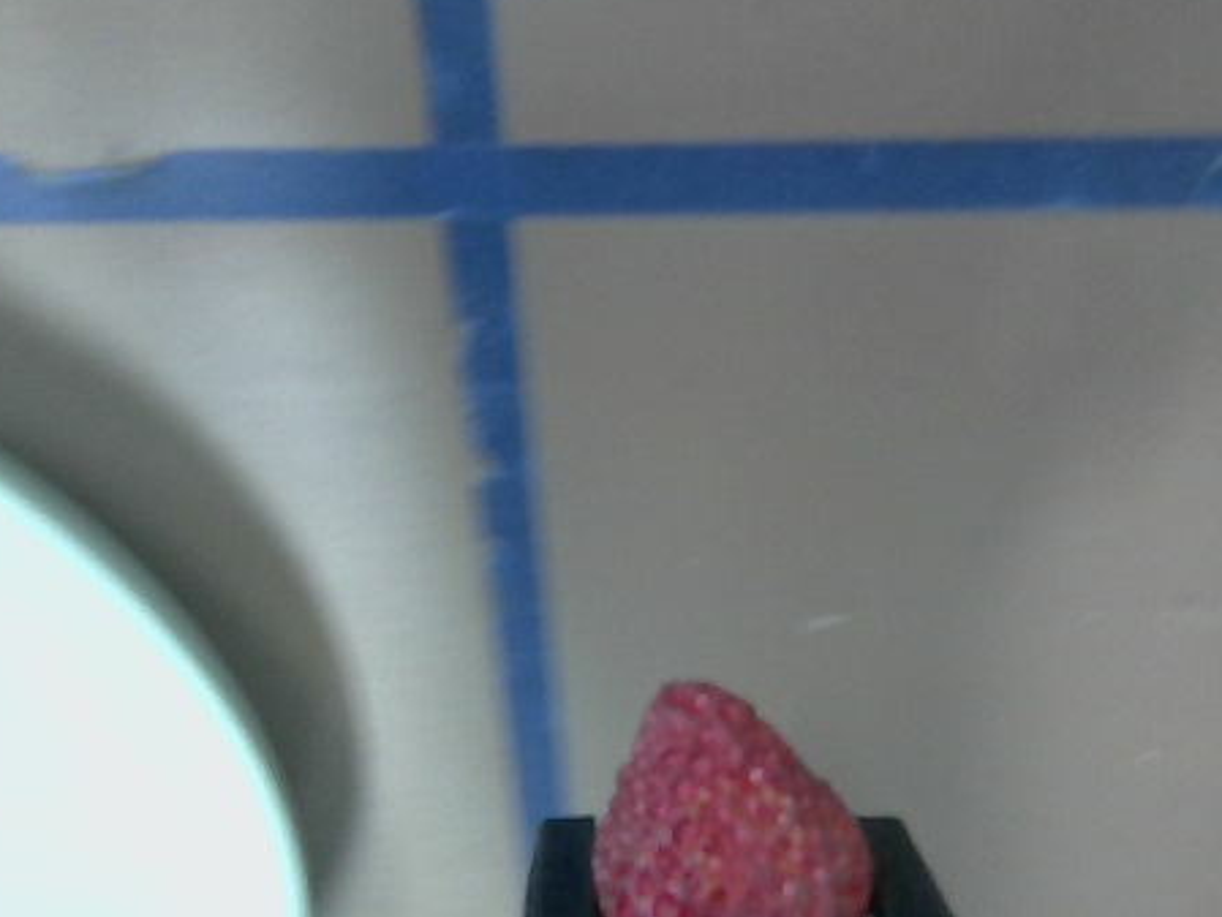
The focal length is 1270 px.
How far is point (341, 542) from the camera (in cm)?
20.3
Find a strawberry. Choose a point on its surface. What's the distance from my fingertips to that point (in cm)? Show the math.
Where the fingertips would meet: pixel (725, 895), depth ~ 15.9 cm
Strawberry: pixel (736, 814), depth ~ 12.6 cm
Ahead = object depth - fingertip depth = 12.6 - 15.9 = -3.3 cm
Right of the fingertips ~ -0.1 cm
Down from the fingertips ~ -1.6 cm
Straight-line distance = sqrt(ahead**2 + right**2 + down**2) = sqrt((-3.3)**2 + (-0.1)**2 + (-1.6)**2) = 3.7 cm
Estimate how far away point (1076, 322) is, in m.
0.178
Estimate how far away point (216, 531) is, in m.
0.202
